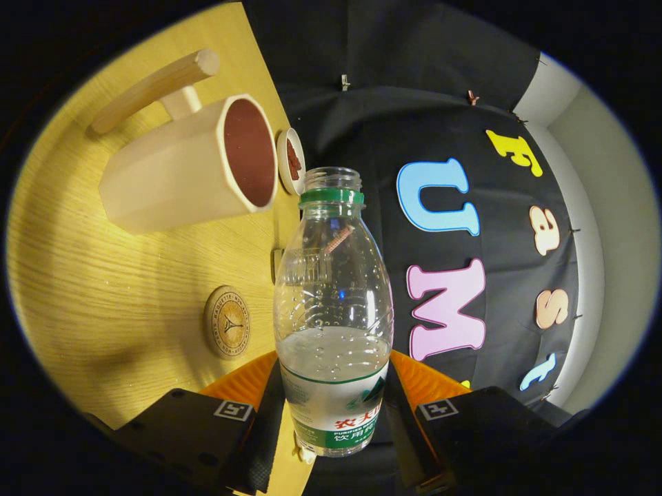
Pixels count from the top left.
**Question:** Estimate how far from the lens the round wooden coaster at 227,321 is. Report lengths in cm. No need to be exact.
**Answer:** 22 cm

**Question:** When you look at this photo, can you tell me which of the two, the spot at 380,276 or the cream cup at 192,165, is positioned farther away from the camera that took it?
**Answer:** the spot at 380,276

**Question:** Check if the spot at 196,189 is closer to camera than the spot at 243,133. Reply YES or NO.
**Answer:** YES

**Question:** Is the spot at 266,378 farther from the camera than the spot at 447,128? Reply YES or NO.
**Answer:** NO

